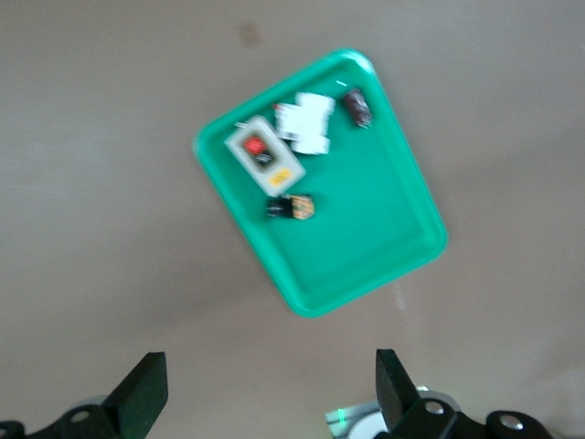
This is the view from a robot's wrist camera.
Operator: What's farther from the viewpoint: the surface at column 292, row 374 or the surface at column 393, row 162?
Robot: the surface at column 292, row 374
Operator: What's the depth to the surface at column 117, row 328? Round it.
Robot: 59cm
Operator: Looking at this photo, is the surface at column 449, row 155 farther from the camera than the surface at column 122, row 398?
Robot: yes
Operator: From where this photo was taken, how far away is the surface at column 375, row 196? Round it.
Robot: 54cm
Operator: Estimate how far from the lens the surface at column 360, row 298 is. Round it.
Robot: 58cm
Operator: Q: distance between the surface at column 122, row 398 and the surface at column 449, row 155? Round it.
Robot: 52cm
